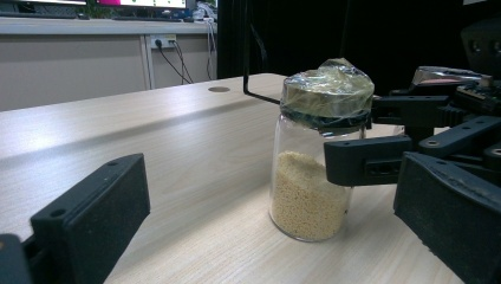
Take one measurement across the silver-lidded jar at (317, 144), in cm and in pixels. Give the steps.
Real span ~ 12.3 cm
Opposite edges: (300, 240), (333, 59)
Span in the image = sqrt((333 - 300)**2 + (240 - 59)**2) = 184 px
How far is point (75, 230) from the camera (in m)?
0.052
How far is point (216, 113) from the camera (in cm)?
42.9
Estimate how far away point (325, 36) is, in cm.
122.7
